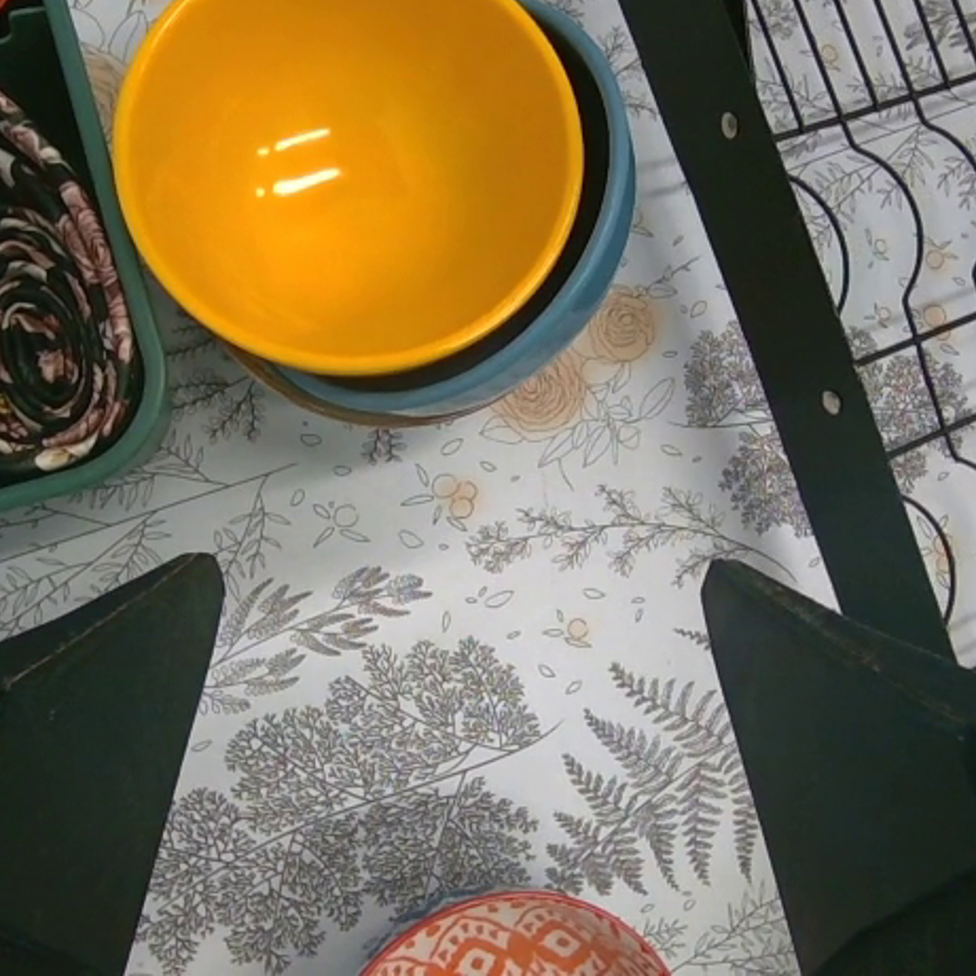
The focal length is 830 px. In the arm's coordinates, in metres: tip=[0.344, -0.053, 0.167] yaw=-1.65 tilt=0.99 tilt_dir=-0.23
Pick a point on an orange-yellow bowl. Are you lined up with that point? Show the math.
Orange-yellow bowl: at (350, 149)
Going straight down, the gripper lands at: (369, 566)
Error right in the picture ≈ -0.016 m
Error up in the picture ≈ 0.113 m
Picture right, in the arm's axes = (cos(yaw), sin(yaw)) = (cos(-1.65), sin(-1.65)) = (-0.079, -0.997)
Picture up, in the arm's axes = (-sin(yaw), cos(yaw)) = (0.997, -0.079)
Move = error right × picture right + error up × picture up = -0.016 × (-0.079, -0.997) + 0.113 × (0.997, -0.079) = (0.114, 0.007) m
Goal = tip + move = (0.344, -0.053) + (0.114, 0.007) = (0.458, -0.046) m
Distance to move = √(0.114² + 0.007²) = 0.114 m
Lined up (within 0.02 m)? 0.114 ≥ 0.02, so no
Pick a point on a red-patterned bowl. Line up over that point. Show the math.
Red-patterned bowl: at (507, 932)
Going straight down, the gripper lands at: (369, 566)
Error right in the picture ≈ 0.048 m
Error up in the picture ≈ -0.124 m
Picture right, in the arm's axes = (cos(yaw), sin(yaw)) = (cos(-1.65), sin(-1.65)) = (-0.079, -0.997)
Picture up, in the arm's axes = (-sin(yaw), cos(yaw)) = (0.997, -0.079)
Move = error right × picture right + error up × picture up = 0.048 × (-0.079, -0.997) + (-0.124) × (0.997, -0.079) = (-0.127, -0.038) m
Goal = tip + move = (0.344, -0.053) + (-0.127, -0.038) = (0.217, -0.091) m
Distance to move = √((-0.127)² + (-0.038)²) = 0.133 m
Lined up to begin with (within 0.02 m)? 0.133 ≥ 0.02, so no
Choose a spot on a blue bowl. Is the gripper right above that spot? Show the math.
Blue bowl: at (543, 329)
Going straight down, the gripper lands at: (369, 566)
Error right in the picture ≈ 0.028 m
Error up in the picture ≈ 0.056 m
Picture right, in the arm's axes = (cos(yaw), sin(yaw)) = (cos(-1.65), sin(-1.65)) = (-0.079, -0.997)
Picture up, in the arm's axes = (-sin(yaw), cos(yaw)) = (0.997, -0.079)
Move = error right × picture right + error up × picture up = 0.028 × (-0.079, -0.997) + 0.056 × (0.997, -0.079) = (0.054, -0.032) m
Goal = tip + move = (0.344, -0.053) + (0.054, -0.032) = (0.398, -0.085) m
Distance to move = √(0.054² + (-0.032)²) = 0.063 m
Lined up (within 0.02 m)? 0.063 ≥ 0.02, so no
